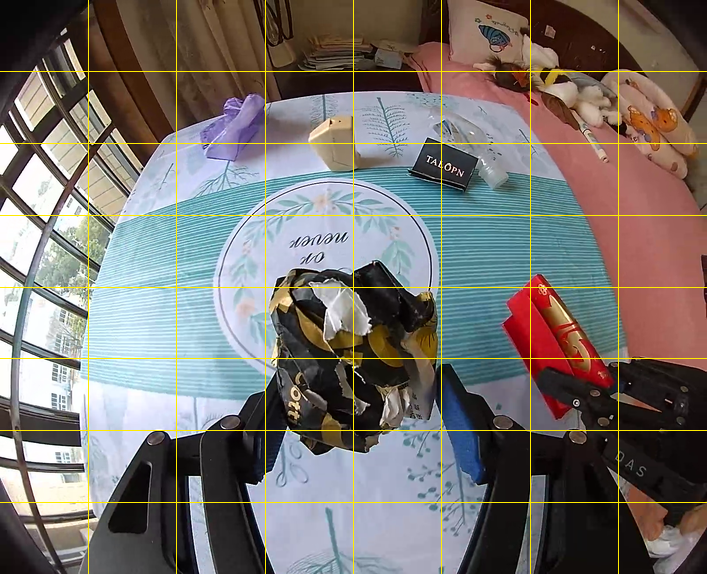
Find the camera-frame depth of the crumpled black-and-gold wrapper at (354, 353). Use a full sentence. Looking through the camera, the crumpled black-and-gold wrapper at (354, 353) is about 85 mm away.
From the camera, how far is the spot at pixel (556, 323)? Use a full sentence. The spot at pixel (556, 323) is at a depth of 150 mm.
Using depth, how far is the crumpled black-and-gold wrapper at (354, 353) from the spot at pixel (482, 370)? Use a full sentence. Going straight from the crumpled black-and-gold wrapper at (354, 353) to the spot at pixel (482, 370) covers 147 mm.
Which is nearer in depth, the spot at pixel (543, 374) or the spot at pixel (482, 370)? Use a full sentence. Between the spot at pixel (543, 374) and the spot at pixel (482, 370), the lens is nearest to the spot at pixel (543, 374).
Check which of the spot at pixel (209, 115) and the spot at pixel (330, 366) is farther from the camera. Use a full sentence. Comparing the spot at pixel (209, 115) with the spot at pixel (330, 366), the object at greater depth is the spot at pixel (209, 115).
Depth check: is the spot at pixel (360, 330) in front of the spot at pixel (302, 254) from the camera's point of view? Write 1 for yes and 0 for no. 1
